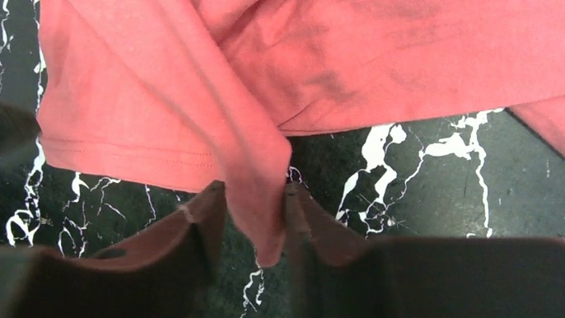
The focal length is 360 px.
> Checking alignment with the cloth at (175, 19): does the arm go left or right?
left
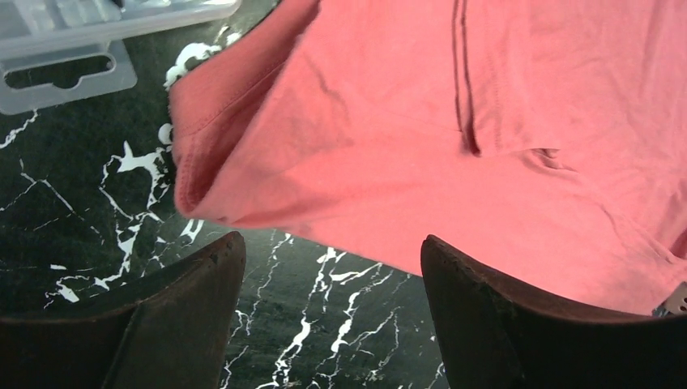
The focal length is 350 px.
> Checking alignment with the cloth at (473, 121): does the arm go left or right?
right
